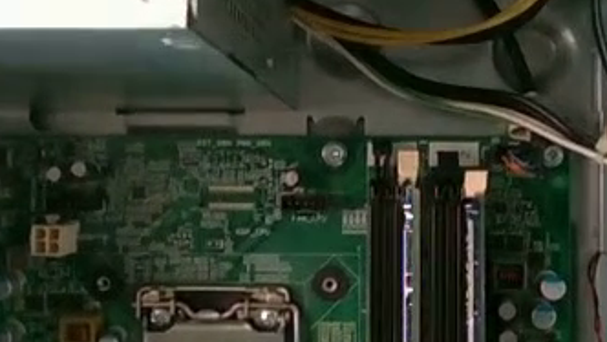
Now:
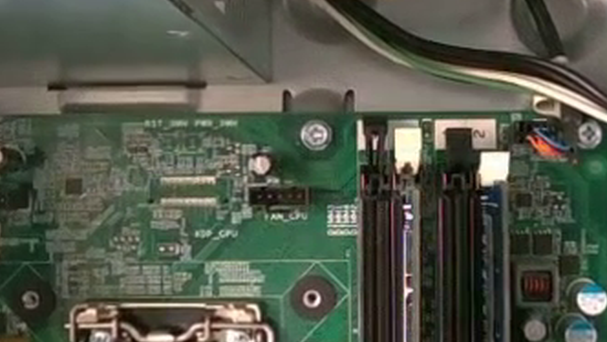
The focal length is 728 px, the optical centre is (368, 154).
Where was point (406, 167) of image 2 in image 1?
[407, 181]
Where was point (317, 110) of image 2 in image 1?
[335, 134]
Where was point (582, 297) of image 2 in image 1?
[545, 285]
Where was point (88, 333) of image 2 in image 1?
[150, 310]
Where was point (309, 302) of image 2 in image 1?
[327, 287]
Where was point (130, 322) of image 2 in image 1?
[184, 302]
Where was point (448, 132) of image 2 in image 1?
[440, 153]
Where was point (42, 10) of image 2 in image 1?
[156, 75]
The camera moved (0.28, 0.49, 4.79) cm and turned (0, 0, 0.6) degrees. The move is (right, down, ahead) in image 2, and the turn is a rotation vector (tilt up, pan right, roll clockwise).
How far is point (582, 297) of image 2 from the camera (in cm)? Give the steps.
Match in image 1: (545, 285)
Lens distortion: small
Corrected for the turn = (545, 285) rotated by (0, 0, -0.6) degrees = (546, 283)
Parallax in x = 546 − 582 = -36 px
Pixels from centre = 546 − 368 = 178 px
Depth = (focal length × move right − pixels from centre × move ahead) ÷ parallax = (728 × 0.28 − 178 × 4.79) ÷ (-36) = (203.84 − 852.62) ÷ (-36) = -648.78 ÷ (-36) = 18.0 cm
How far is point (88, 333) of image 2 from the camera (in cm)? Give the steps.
Match in image 1: (150, 310)
Lens distortion: small
Corrected for the turn = (150, 310) rotated by (0, 0, -0.6) degrees = (152, 312)
Parallax in x = 152 − 88 = 64 px
Pixels from centre = 152 − 368 = -216 px
Depth = (focal length × move right − pixels from centre × move ahead) ÷ parallax = (728 × 0.28 − (-216) × 4.79) ÷ 64 = (203.84 − (-1034.64)) ÷ 64 = 1238.48 ÷ 64 = 19.4 cm
